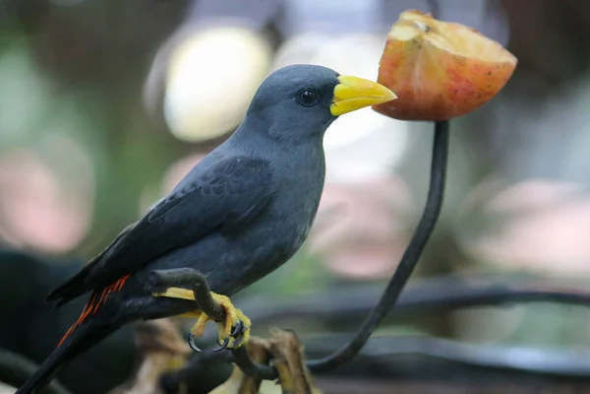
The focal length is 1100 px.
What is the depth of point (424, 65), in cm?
49.9
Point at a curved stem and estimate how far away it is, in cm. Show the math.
Pixel: (405, 260)
Edge pixels: (326, 370), (446, 120)
Apparent size = sqrt((446 - 326)^2 + (370 - 120)^2) = 277 px
True size: about 13.1 cm
Distance from the camera = focal length * true size / apparent size = 1100 * 13.1 / 277 = 52.0 cm
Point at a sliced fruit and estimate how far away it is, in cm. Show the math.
Pixel: (440, 68)
Edge pixels: (379, 69), (515, 66)
Apparent size = sqrt((515 - 379)^2 + (69 - 66)^2) = 136 px
True size: about 6.2 cm
Distance from the camera = focal length * true size / apparent size = 1100 * 6.2 / 136 = 50.1 cm
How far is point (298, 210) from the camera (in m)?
0.503
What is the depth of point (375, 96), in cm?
49.7
